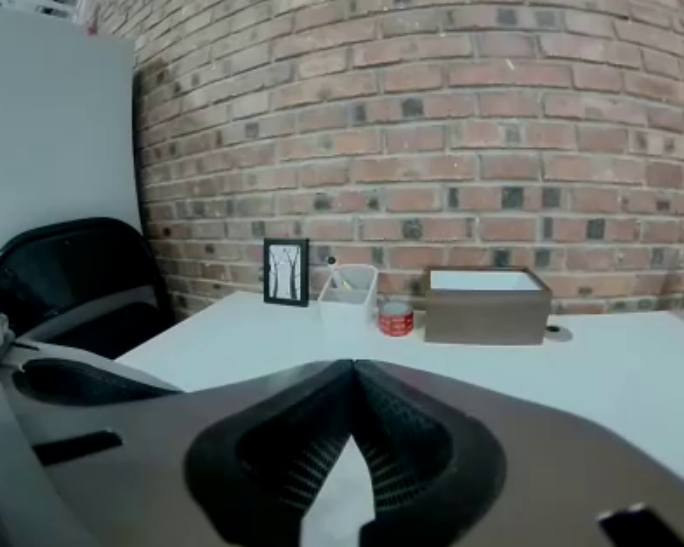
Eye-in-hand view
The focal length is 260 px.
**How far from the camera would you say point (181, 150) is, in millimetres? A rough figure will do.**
619 millimeters

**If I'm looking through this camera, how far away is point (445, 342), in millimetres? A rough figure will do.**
411 millimeters

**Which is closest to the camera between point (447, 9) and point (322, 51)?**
point (447, 9)

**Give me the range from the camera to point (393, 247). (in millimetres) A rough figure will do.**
517 millimeters

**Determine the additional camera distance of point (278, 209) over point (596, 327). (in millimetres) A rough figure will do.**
213 millimeters

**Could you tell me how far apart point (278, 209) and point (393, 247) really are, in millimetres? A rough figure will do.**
270 millimeters

